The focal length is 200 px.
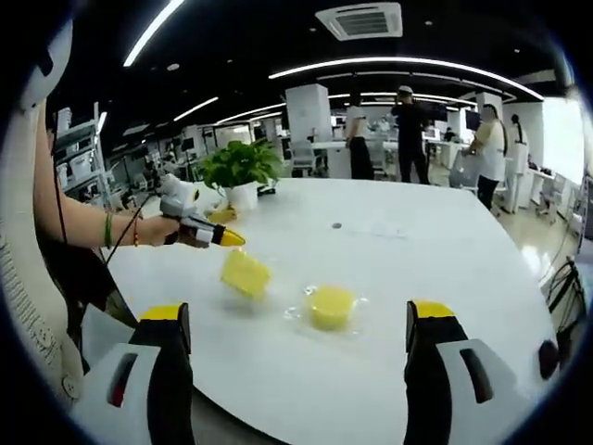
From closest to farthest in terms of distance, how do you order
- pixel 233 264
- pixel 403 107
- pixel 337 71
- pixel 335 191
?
pixel 233 264
pixel 335 191
pixel 403 107
pixel 337 71

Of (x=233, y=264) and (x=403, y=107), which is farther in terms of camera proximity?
(x=403, y=107)

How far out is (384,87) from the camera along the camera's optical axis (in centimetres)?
453.0

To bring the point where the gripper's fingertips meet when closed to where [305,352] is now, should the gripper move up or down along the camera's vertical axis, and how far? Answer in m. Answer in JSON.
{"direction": "down", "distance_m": 0.168}

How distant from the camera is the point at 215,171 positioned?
0.768 m

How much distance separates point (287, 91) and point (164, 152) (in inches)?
162.85

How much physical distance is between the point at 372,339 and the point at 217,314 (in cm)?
31.6

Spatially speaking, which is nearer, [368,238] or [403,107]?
[368,238]

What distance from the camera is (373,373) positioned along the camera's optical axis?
21.6cm

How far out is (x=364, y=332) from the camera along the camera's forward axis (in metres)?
0.292

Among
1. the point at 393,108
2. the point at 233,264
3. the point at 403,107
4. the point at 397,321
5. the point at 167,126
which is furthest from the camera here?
the point at 167,126

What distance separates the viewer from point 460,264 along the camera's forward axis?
0.373m

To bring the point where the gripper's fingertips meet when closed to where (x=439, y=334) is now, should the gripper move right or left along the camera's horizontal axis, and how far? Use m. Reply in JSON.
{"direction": "right", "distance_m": 0.048}

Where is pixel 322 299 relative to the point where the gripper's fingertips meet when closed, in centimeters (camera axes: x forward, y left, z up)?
(21.0, -3.4, -9.3)

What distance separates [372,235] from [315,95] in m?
5.388

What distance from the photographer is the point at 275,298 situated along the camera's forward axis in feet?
1.311

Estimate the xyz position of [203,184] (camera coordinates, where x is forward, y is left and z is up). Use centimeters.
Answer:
(163.8, 87.6, 31.9)

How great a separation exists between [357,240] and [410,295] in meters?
0.247

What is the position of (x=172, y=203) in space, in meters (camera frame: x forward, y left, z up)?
(0.306, 0.231, 0.029)

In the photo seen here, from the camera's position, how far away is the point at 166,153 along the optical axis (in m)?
4.781

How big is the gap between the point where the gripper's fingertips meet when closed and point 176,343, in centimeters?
9.3

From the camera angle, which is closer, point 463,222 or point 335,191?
point 463,222

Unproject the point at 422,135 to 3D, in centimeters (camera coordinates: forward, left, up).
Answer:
(218.1, -175.1, 118.5)

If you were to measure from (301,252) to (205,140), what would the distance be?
20.105 feet

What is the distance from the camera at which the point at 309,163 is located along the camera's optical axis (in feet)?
11.711

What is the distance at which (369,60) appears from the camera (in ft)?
9.203

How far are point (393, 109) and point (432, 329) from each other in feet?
10.186
